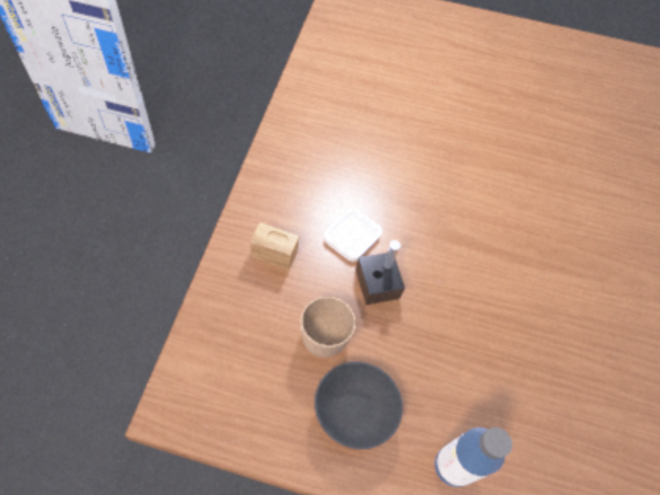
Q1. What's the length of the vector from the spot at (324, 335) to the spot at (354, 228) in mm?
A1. Roughly 188 millimetres

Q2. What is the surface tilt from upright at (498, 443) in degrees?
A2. Roughly 90 degrees

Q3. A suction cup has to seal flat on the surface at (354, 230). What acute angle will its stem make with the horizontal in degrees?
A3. Roughly 90 degrees

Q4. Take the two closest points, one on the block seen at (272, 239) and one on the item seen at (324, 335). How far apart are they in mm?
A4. Roughly 81 millimetres

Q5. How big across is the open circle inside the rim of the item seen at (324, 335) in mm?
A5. Roughly 69 millimetres

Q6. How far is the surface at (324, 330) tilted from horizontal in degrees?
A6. Roughly 0 degrees

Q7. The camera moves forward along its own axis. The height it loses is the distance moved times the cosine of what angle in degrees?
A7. Roughly 32 degrees

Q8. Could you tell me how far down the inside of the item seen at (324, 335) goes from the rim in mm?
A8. Roughly 51 millimetres

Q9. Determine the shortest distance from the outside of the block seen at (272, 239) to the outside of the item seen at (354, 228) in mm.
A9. Roughly 47 millimetres

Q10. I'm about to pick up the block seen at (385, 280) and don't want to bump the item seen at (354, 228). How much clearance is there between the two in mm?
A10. Roughly 14 millimetres

